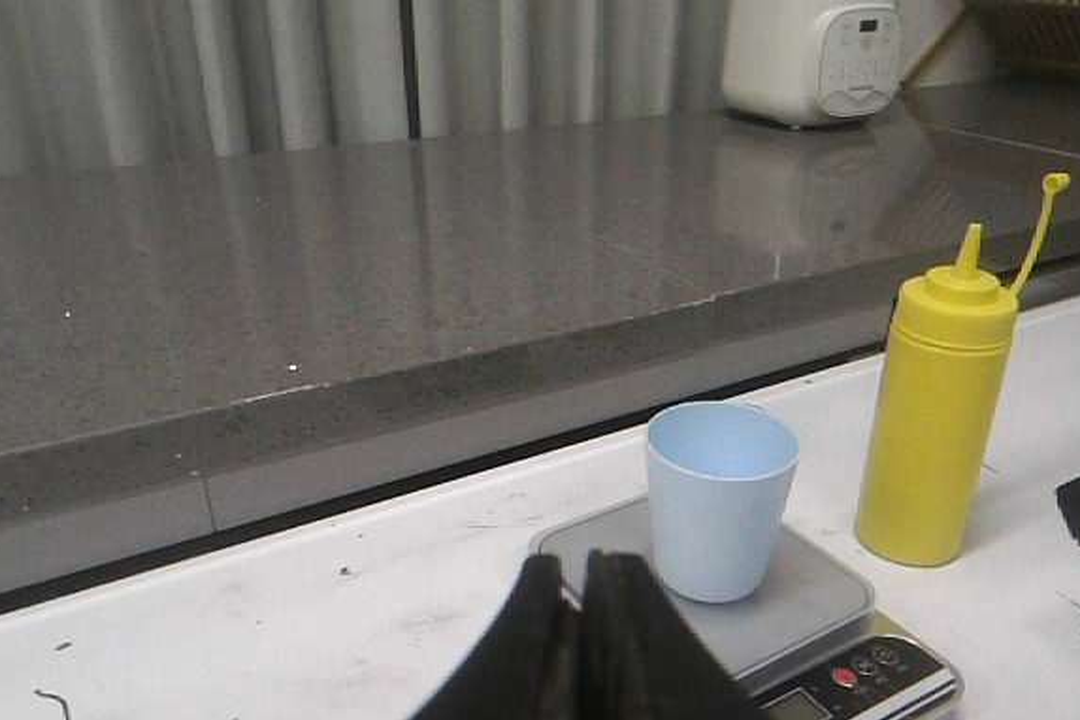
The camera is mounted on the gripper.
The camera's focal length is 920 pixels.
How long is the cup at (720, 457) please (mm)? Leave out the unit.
102
